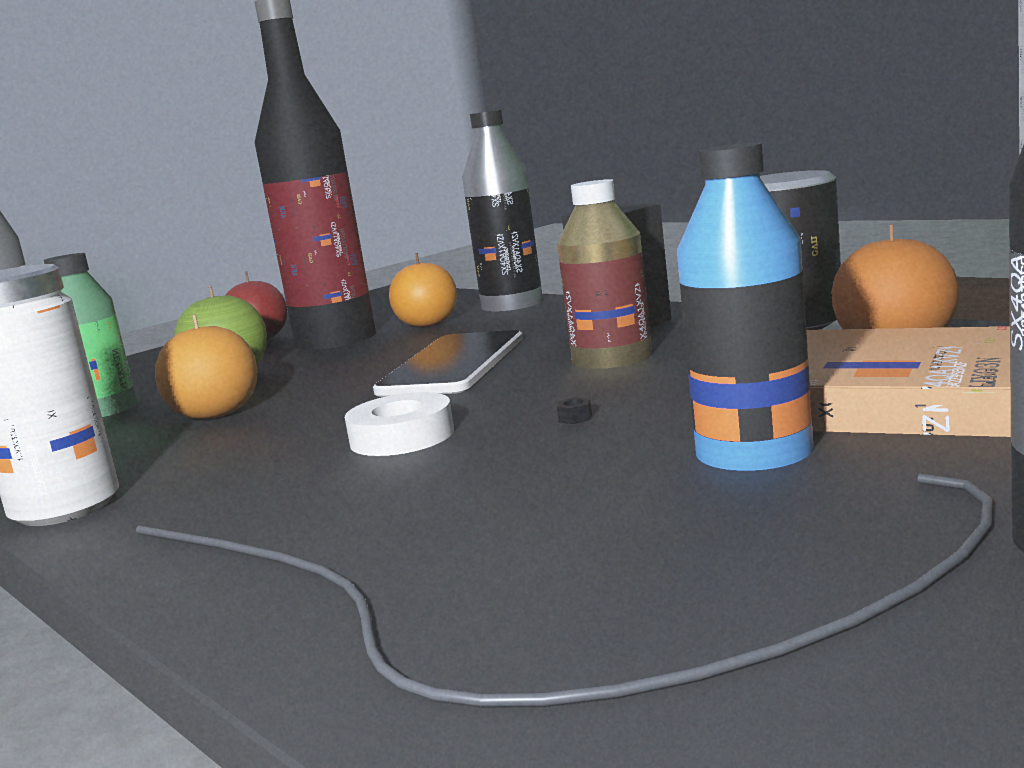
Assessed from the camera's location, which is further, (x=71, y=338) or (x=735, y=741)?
(x=71, y=338)

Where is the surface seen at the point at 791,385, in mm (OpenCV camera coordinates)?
(136, 1, 501)

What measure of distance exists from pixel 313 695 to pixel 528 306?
652 millimetres

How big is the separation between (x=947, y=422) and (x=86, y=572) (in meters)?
0.432

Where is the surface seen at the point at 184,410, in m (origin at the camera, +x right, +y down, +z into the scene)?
(-0.230, 0.019, 0.725)

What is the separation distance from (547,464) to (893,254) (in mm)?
266

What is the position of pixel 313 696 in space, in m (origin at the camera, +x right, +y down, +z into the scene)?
(-0.070, 0.110, 0.363)

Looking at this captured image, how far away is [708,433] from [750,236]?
3.99 inches

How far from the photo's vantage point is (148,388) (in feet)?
2.855

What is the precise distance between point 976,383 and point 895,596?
0.189 m

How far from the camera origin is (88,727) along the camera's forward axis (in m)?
1.576

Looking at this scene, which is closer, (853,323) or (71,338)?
(71,338)

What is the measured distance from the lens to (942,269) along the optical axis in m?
0.640

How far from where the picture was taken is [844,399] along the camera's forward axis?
538 millimetres

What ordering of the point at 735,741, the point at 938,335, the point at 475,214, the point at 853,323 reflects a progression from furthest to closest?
the point at 475,214
the point at 853,323
the point at 938,335
the point at 735,741

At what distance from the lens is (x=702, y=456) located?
52.8 cm

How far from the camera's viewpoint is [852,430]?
1.775ft

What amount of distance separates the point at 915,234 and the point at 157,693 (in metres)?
4.734

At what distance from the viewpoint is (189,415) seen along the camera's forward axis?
0.731 metres

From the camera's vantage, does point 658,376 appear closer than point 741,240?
No

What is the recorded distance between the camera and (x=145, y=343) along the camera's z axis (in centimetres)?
466.3

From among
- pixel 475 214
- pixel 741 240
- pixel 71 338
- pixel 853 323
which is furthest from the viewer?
pixel 475 214

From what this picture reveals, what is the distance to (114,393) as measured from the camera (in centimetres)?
79.9
